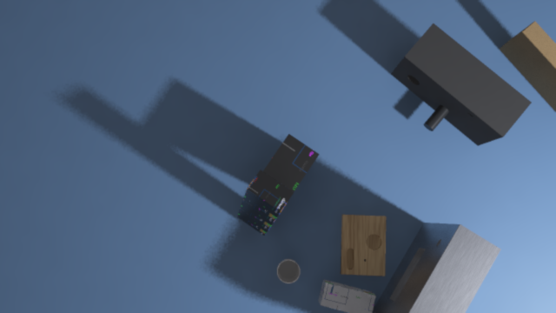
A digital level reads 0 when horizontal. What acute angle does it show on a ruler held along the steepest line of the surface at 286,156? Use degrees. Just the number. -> 0
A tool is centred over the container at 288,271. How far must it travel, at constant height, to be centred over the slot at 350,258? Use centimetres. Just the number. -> 11
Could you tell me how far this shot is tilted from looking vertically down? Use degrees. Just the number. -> 6
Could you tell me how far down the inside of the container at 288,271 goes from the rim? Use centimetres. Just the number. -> 4
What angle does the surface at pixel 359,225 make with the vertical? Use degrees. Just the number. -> 90
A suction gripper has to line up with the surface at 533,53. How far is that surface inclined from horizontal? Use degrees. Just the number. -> 90
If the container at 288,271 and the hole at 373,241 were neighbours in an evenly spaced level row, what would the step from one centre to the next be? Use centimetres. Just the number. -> 16
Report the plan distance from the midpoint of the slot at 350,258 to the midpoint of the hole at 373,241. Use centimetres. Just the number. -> 5
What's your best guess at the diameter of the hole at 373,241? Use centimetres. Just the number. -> 3
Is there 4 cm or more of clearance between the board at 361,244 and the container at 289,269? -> Yes.
